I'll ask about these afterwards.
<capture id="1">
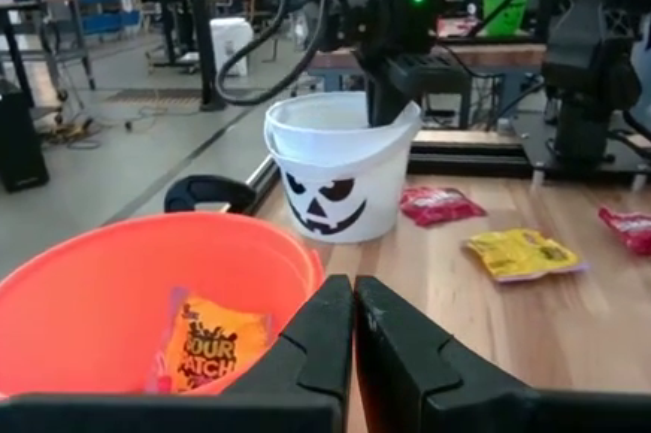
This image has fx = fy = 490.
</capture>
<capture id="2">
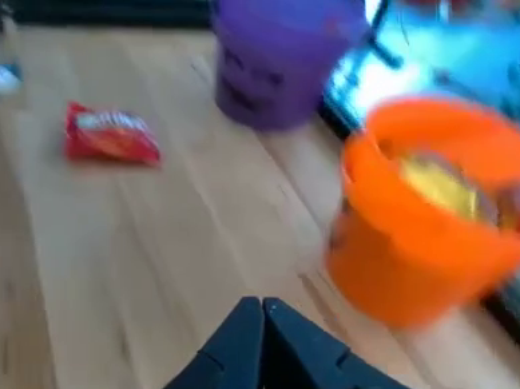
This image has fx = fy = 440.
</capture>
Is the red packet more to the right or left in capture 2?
left
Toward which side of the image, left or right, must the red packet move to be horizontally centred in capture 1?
left
